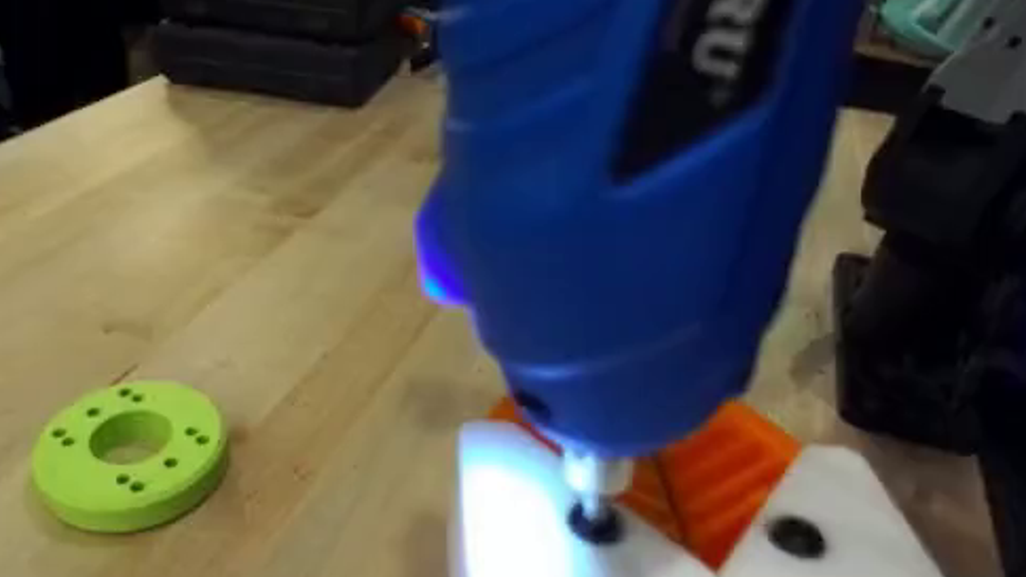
Q: check: width of the lime-green disc < 1.8 inches?
(A) No (B) Yes
A: (A)
Q: What's the depth of the lime-green disc in this frame?
(A) 6.9 inches (B) 15.2 inches (C) 3.1 inches (D) 1.4 inches
A: (B)
